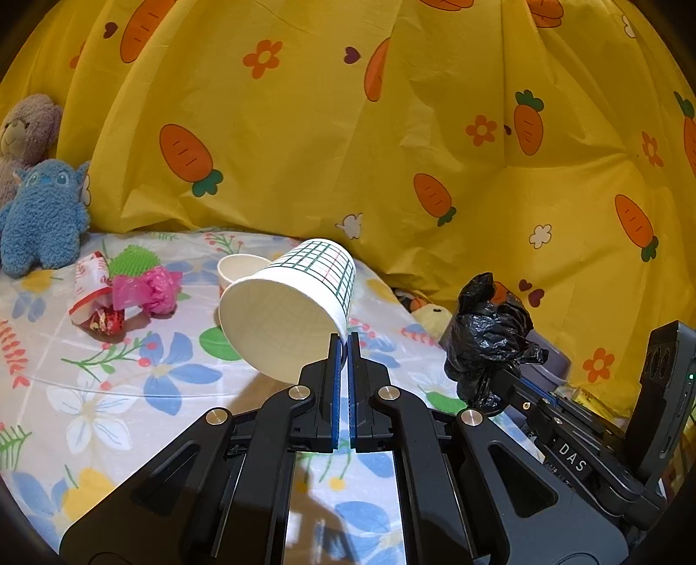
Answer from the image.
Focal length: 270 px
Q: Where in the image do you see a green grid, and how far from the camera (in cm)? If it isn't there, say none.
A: (291, 313), 12.6 cm
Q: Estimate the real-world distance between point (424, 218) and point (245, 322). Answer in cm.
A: 59.4 cm
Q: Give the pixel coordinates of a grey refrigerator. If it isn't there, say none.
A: none
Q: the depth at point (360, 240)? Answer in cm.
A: 54.5 cm
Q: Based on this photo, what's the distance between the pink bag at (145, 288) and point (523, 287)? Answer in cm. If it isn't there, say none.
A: 73.1 cm
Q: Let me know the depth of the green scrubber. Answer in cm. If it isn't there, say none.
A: 27.6 cm
